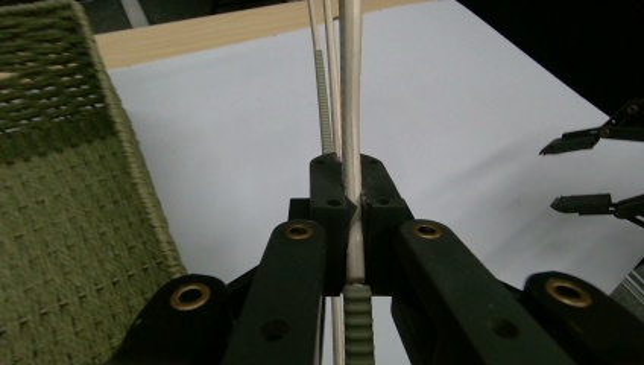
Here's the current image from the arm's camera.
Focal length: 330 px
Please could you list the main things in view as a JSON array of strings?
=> ["black gripper holding a rod", "thin pale rods with ribbed green sections", "green woven basket", "white work surface", "second black gripper"]
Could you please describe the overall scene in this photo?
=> A black gripper is holding a thin, pale rod over a white work surface, with more slender rods close by. A green woven basket sits on the left, and the tips of another black gripper reach in from the right.
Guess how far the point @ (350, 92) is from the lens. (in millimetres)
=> 87 mm.
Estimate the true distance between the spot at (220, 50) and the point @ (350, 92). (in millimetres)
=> 413 mm.
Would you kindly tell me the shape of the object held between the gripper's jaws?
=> It is long, thin and rod-like.
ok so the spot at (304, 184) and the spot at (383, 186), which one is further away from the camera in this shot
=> The spot at (304, 184).
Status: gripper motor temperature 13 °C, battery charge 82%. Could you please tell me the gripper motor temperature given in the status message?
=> It is 13 °C.
